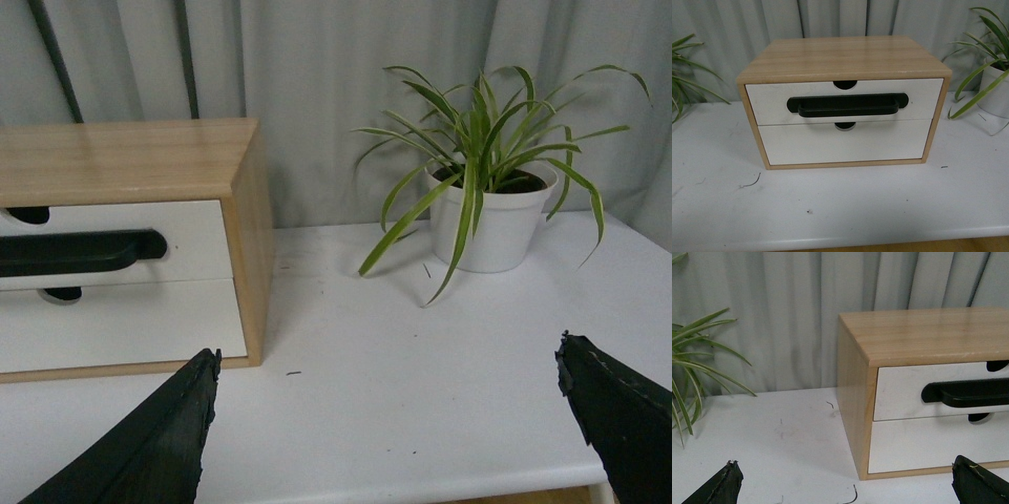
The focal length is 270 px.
- Would you say the drawer @ (902, 390) is left or right of the gripper? Return JSON.
- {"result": "right"}
- What is the depth gap between the gripper fingertips and the drawer @ (902, 390), along the approach direction only? In centimetres, please. Round it. Return JSON.
- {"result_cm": 23}
